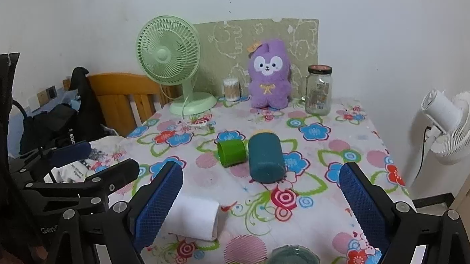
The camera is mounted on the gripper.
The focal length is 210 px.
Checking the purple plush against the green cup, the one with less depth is the green cup.
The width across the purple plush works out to 12.8 centimetres.
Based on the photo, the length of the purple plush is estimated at 22.5 centimetres.
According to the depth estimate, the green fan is 52.5 centimetres from the camera.
